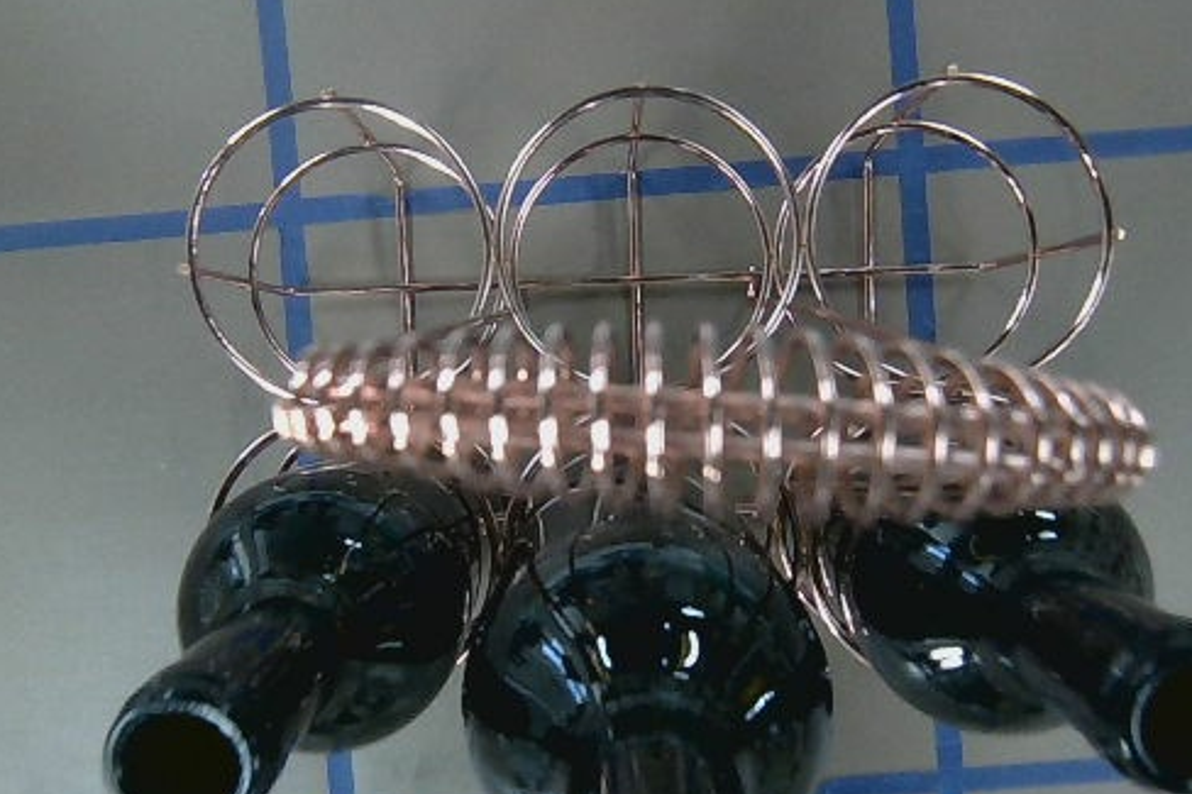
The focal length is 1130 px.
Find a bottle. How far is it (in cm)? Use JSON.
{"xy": [330, 597], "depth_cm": 24.2}
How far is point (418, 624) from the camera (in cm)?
26.8
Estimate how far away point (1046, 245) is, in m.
0.425
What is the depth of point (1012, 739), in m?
0.438
